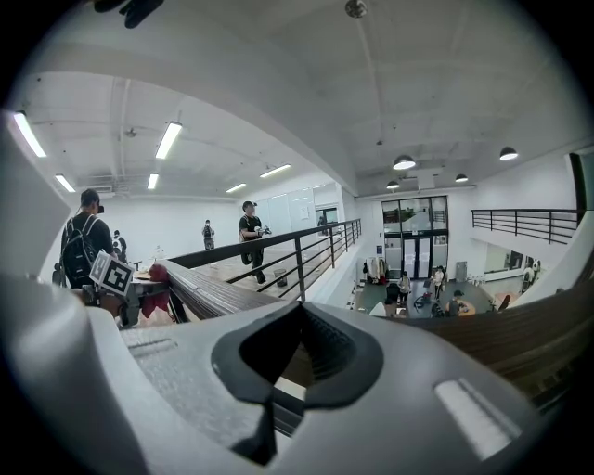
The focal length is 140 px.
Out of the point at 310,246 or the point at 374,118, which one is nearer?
the point at 310,246

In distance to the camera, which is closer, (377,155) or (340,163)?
(340,163)

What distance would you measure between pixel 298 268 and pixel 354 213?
5281 millimetres

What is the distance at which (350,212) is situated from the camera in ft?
17.391

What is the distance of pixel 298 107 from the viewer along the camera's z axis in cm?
149.9

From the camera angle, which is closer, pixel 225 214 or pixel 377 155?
pixel 377 155

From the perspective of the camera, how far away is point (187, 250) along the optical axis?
4.764m

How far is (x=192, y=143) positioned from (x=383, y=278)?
9.259m

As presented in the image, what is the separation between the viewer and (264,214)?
5.890 meters

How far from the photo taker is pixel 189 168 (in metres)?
3.975

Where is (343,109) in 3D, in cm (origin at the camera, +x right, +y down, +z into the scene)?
(93.6, -280.5, 249.2)

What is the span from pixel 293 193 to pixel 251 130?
266.9 centimetres

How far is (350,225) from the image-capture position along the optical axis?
15.890ft

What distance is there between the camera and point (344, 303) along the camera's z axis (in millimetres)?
2916

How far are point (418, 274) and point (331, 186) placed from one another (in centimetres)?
645.6

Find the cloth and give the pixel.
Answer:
(157, 276)

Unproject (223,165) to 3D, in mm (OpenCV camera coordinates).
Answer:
(-2938, -2476, 4480)

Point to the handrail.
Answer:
(209, 289)

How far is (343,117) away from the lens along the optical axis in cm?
276.8
